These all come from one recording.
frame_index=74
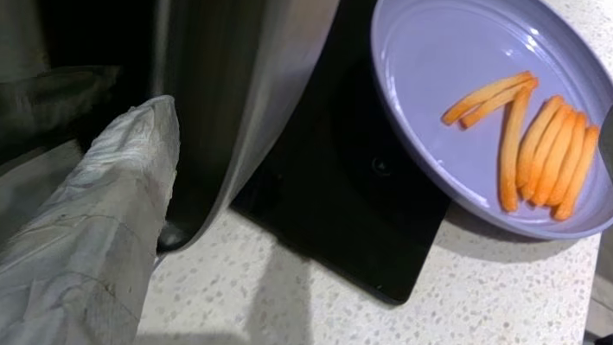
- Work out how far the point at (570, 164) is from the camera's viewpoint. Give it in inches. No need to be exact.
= 14
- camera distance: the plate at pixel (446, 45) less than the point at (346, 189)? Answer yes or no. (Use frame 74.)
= no
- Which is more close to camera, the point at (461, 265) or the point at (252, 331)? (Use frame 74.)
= point at (252, 331)
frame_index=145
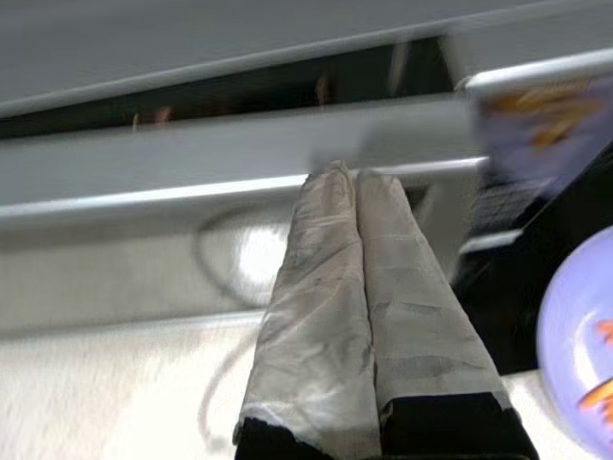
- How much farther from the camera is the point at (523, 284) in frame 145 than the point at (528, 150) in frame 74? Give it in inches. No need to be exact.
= 5
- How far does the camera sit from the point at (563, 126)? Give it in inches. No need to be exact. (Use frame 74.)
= 14
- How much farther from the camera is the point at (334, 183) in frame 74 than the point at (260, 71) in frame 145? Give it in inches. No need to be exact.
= 3
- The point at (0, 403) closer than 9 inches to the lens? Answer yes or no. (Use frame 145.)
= no
